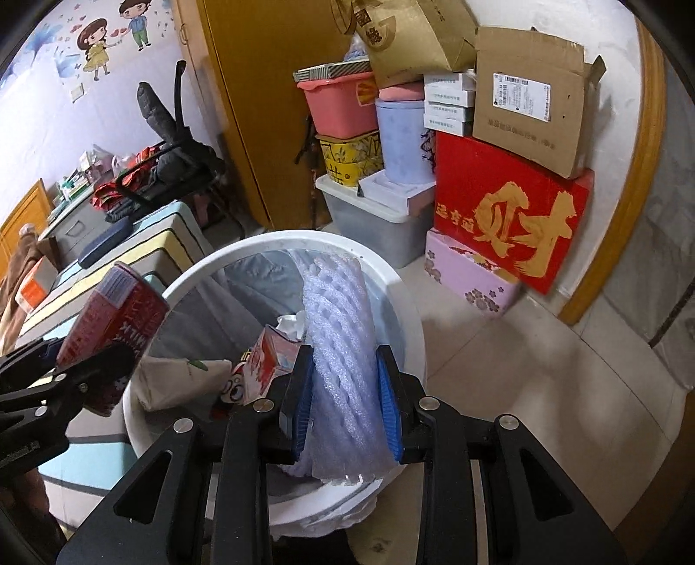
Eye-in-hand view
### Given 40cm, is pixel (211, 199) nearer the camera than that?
No

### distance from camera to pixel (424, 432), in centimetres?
Roughly 6.9cm

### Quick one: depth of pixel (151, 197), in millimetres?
Roughly 721mm

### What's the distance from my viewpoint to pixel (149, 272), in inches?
Roughly 10.7in

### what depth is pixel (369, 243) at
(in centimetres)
Roughly 93.7cm

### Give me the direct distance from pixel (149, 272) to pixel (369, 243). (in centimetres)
Roughly 76.1cm

